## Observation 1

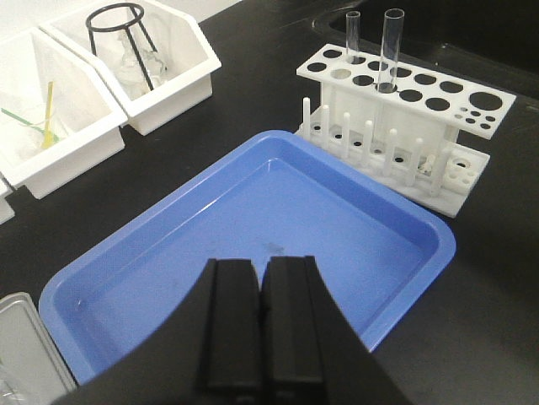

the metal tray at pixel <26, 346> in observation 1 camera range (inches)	15.4
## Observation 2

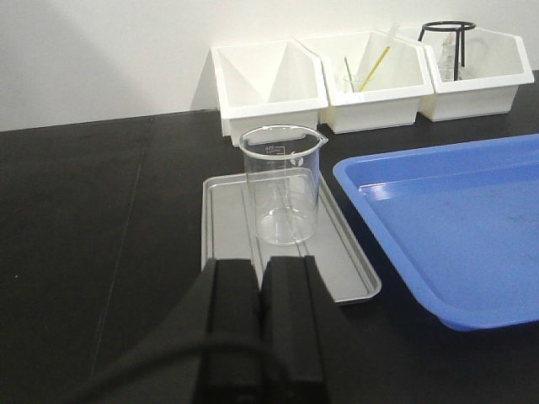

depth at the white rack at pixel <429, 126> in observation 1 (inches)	16.5
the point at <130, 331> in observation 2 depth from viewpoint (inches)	12.7
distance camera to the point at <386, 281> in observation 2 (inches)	13.7
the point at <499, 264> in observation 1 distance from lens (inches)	15.7
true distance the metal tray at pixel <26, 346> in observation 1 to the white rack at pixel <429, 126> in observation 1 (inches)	17.6
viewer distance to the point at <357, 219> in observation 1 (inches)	17.7
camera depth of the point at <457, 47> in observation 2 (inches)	25.7
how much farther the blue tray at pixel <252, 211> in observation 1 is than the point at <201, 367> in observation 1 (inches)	15.9
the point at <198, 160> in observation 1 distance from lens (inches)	21.7
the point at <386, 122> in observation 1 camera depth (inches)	17.8
